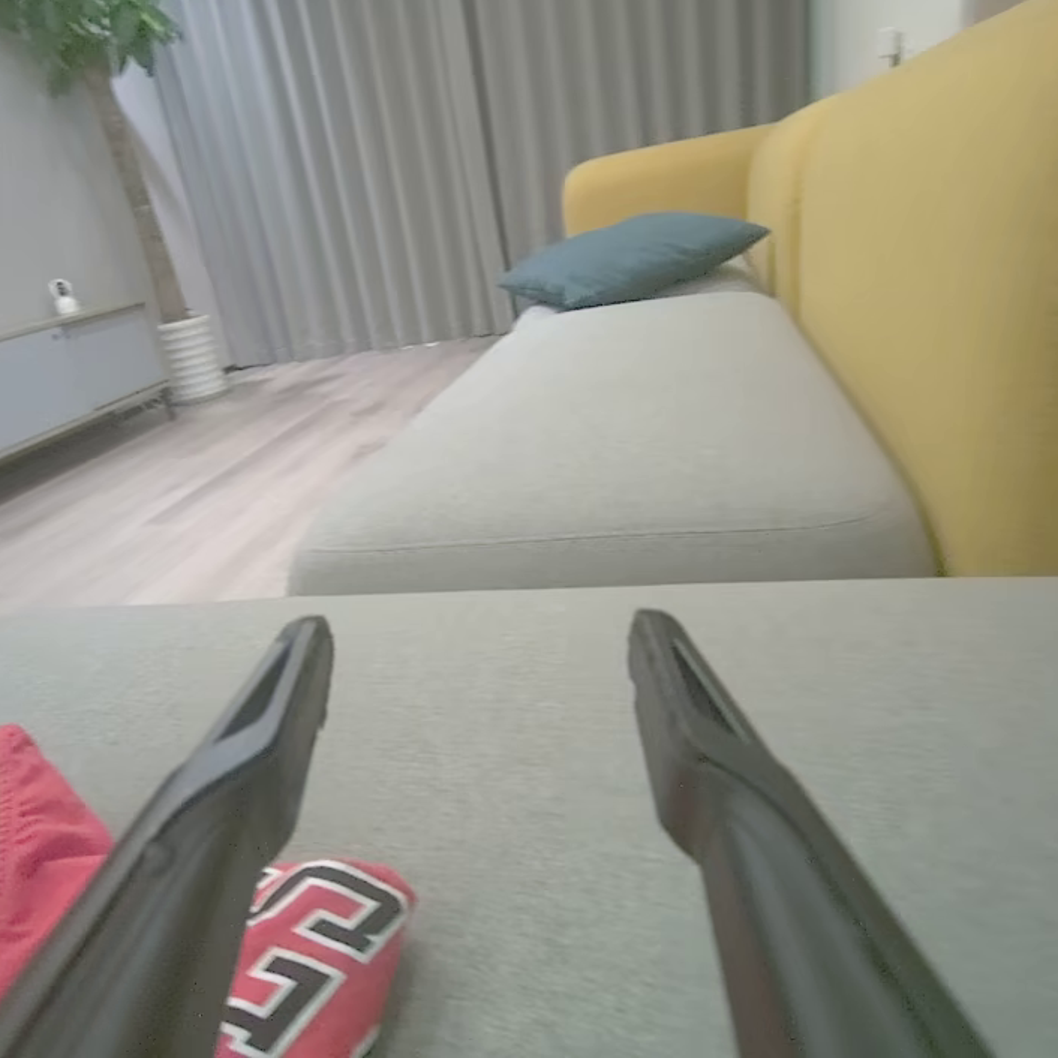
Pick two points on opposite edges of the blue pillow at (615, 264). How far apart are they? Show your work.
Real size: about 52.5 cm
Endpoints: (518, 295), (747, 223)
Size in pixels = sqrt((747 - 518)^2 + (295 - 223)^2) = 240 px
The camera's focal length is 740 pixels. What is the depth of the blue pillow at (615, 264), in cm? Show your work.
Depth = focal length * real size / size in pixels = 740 * 52.5 / 240 = 161.9 cm
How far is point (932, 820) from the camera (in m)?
0.238
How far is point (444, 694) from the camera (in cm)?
35.2
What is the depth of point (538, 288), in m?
1.701
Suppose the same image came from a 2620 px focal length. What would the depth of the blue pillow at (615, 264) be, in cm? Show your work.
Depth = focal length * real size / size in pixels = 2620 * 52.5 / 240 = 573.1 cm
